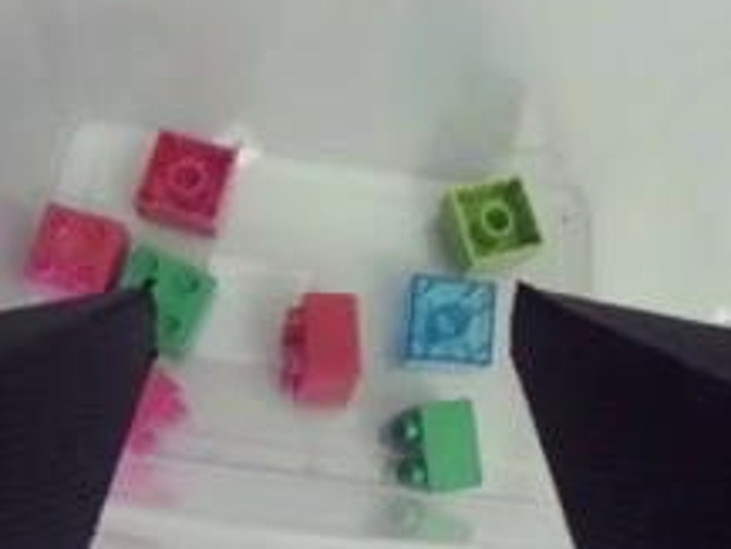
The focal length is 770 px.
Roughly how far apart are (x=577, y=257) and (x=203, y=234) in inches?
6.17

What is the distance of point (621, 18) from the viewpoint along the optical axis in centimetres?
22.2

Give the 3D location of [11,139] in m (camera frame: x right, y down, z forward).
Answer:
(-0.127, -0.044, 0.252)

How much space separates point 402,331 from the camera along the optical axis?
0.962 feet

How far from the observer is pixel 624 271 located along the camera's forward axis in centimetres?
32.4

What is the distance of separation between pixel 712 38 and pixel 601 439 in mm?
189

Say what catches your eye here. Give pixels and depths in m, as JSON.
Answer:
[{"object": "bricks", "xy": [318, 341], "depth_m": 0.260}]

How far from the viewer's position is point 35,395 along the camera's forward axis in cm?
7.7

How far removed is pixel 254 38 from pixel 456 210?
0.340ft

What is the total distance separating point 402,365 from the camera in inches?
11.54

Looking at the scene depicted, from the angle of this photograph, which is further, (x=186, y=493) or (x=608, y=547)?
(x=186, y=493)

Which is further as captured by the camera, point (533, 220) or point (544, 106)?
point (533, 220)

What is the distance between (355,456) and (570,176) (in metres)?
0.147

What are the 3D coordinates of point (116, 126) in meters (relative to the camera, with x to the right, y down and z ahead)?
(-0.105, -0.060, 0.305)

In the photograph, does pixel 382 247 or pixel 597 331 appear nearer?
pixel 597 331

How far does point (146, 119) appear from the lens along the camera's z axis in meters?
0.300

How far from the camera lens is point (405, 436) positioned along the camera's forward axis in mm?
269

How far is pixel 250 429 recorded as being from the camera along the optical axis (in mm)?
283
